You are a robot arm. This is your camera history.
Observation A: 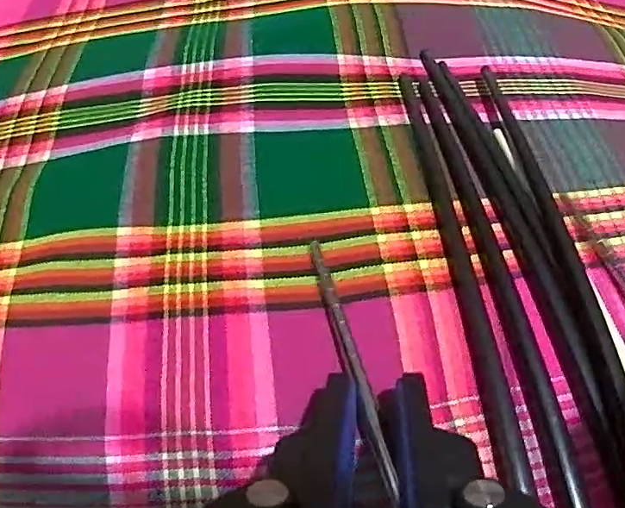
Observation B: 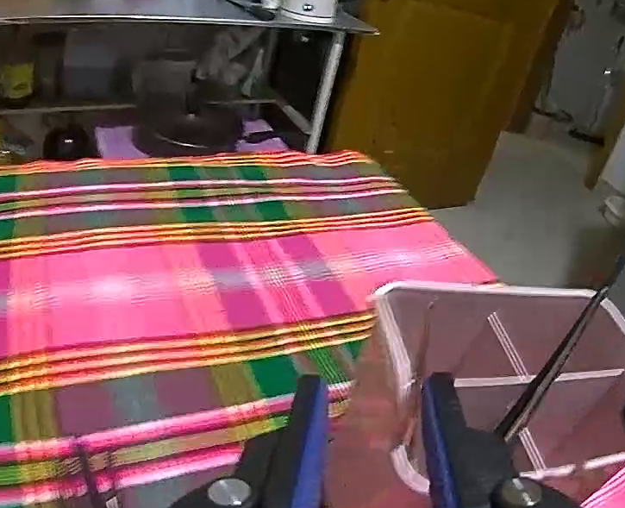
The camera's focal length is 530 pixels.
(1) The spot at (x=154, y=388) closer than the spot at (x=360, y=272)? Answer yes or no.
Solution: Yes
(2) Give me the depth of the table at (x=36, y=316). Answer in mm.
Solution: About 349mm
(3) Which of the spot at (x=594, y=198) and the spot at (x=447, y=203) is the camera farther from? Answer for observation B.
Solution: The spot at (x=594, y=198)
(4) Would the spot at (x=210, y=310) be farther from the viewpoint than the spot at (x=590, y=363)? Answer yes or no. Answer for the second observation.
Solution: Yes
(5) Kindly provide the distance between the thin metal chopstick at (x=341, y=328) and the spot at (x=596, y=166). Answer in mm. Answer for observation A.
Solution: About 113mm
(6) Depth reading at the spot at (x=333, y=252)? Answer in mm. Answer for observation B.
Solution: About 500mm
